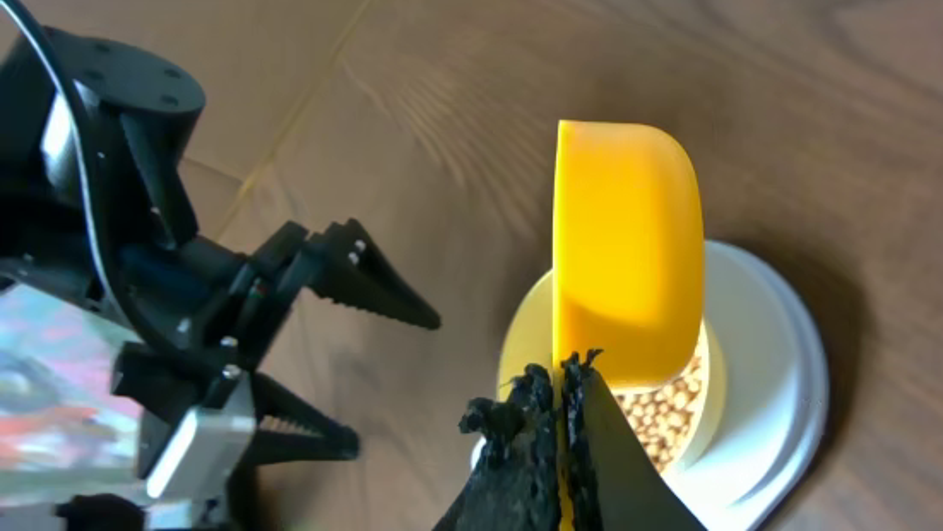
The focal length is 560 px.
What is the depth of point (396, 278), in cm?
29.0
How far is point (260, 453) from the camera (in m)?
0.29
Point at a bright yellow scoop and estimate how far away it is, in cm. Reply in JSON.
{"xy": [628, 225], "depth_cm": 11.6}
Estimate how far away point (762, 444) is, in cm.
24.4
